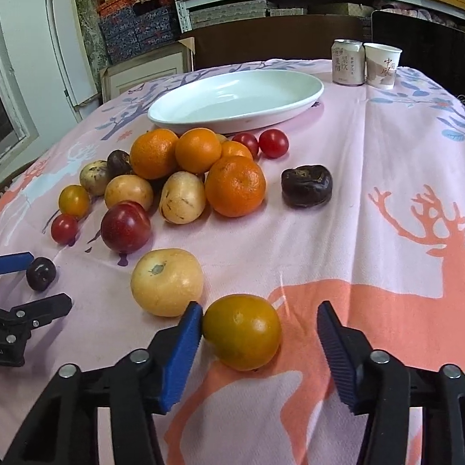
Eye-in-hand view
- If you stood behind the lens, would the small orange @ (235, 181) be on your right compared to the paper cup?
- No
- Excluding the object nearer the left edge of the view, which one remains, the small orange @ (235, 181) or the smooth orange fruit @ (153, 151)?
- The small orange
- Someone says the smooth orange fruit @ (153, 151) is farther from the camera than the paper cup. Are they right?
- No
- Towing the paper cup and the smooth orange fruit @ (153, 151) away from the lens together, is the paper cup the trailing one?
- No
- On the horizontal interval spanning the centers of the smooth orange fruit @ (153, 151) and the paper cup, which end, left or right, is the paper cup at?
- Right
